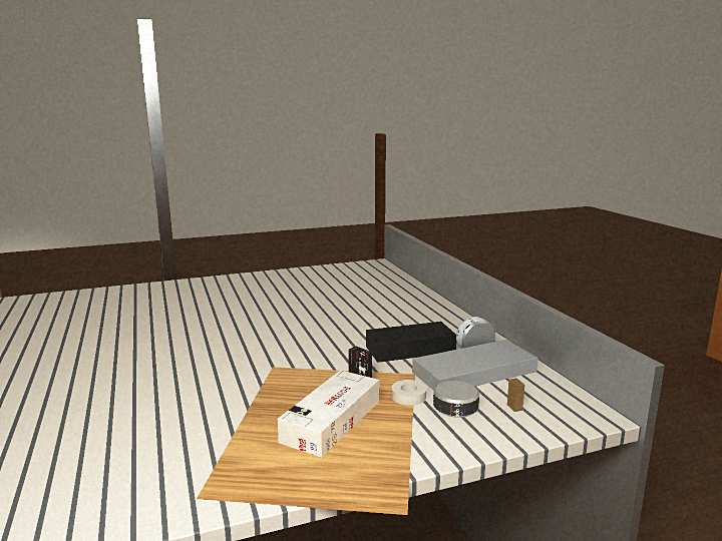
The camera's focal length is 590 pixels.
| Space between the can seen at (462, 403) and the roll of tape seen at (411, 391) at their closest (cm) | 1.8 cm |
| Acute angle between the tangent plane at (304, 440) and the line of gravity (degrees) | 0 deg |
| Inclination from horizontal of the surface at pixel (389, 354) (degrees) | 90 deg |
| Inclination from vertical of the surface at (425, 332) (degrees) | 90 deg |
